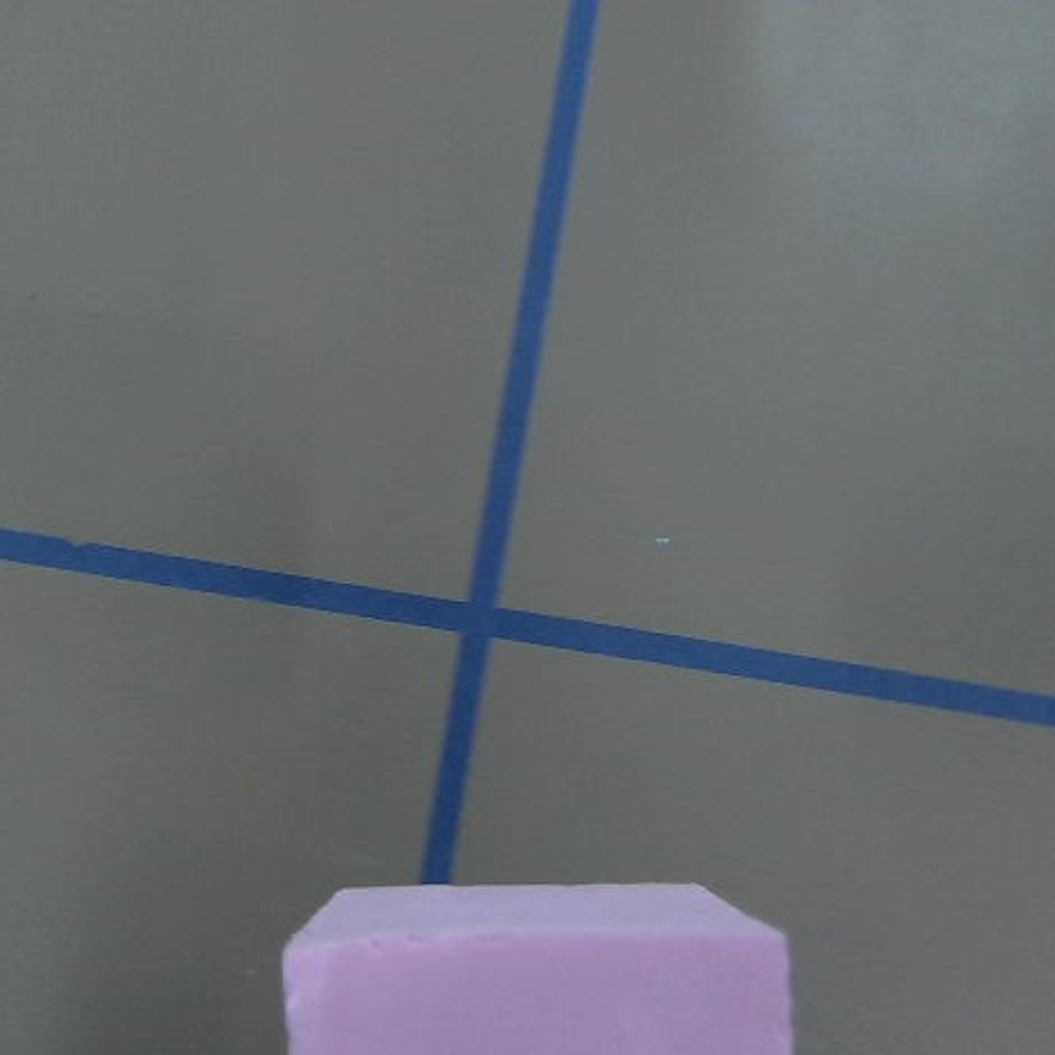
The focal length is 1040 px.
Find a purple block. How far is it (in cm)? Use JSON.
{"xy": [645, 977], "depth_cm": 12.4}
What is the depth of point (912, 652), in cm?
34.8
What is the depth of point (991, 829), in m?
0.34
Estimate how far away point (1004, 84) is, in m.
0.37
